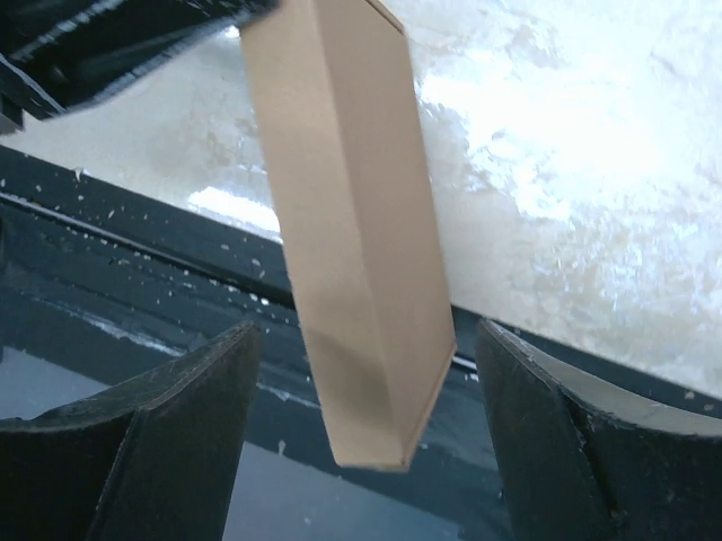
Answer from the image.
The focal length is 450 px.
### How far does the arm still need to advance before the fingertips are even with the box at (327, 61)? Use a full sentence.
In the gripper's forward direction, the gap from the tips to the box at (327, 61) measures 7.2 centimeters.

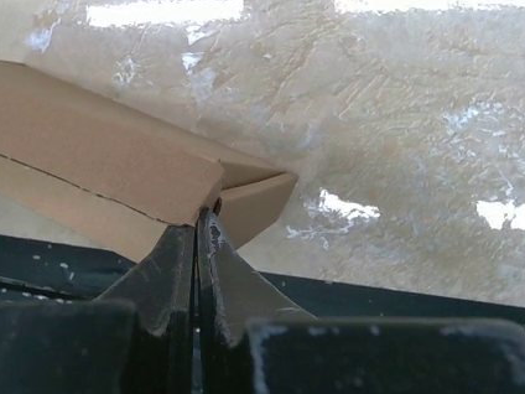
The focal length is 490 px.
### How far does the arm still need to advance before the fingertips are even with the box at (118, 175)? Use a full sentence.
In the gripper's forward direction, the gap from the tips to the box at (118, 175) measures 1.4 centimeters.

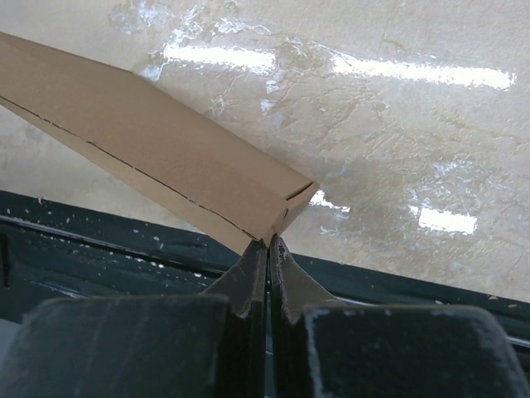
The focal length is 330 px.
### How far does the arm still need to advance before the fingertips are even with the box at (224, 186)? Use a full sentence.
In the gripper's forward direction, the gap from the tips to the box at (224, 186) measures 2.7 centimeters.

